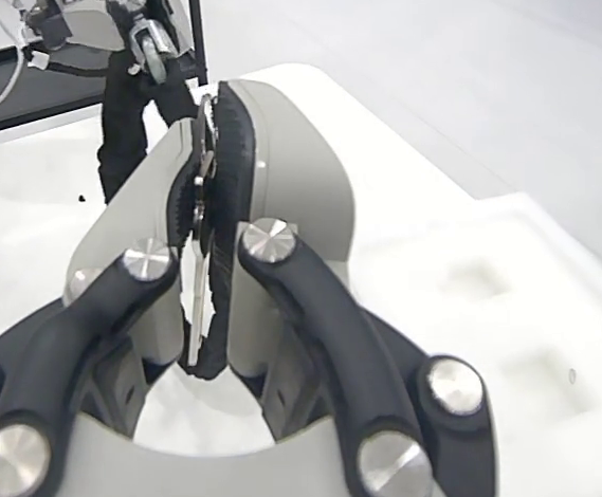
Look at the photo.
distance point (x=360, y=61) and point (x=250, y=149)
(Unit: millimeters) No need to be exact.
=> 1979 mm
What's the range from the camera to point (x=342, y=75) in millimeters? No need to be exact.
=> 1872 mm
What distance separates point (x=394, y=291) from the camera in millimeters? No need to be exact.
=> 445 mm
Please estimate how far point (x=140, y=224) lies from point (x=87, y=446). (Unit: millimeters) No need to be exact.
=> 41 mm
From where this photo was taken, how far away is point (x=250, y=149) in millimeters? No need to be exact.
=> 104 mm
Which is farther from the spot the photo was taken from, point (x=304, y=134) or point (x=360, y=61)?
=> point (x=360, y=61)
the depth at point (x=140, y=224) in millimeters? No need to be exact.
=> 95 mm
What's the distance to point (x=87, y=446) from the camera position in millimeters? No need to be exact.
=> 65 mm
